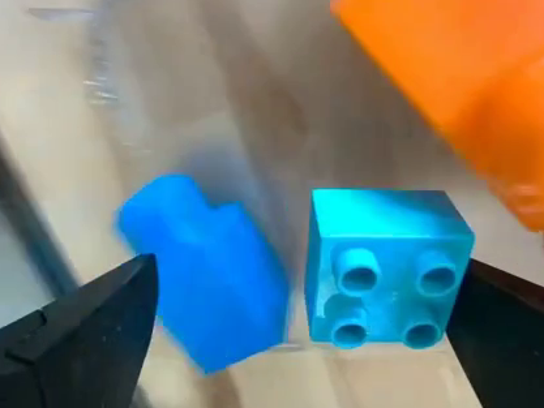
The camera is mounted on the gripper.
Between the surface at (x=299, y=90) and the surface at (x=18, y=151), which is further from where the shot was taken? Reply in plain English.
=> Of the surface at (x=18, y=151) and the surface at (x=299, y=90), the one with the larger depth is the surface at (x=18, y=151).
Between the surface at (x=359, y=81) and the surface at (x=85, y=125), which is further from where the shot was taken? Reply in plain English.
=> Of the surface at (x=85, y=125) and the surface at (x=359, y=81), the one with the larger depth is the surface at (x=85, y=125).
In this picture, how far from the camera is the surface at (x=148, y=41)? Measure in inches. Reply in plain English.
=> From the lens, the surface at (x=148, y=41) is about 5.2 inches away.
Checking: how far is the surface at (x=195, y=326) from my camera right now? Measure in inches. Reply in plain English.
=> The photo places the surface at (x=195, y=326) at a depth of 5.1 inches.
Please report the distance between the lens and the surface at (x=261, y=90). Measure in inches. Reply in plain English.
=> The camera is separated from the surface at (x=261, y=90) by 5.1 inches.
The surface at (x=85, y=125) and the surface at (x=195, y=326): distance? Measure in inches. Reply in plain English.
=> The segment joining the surface at (x=85, y=125) and the surface at (x=195, y=326) has a length of 3.2 inches.
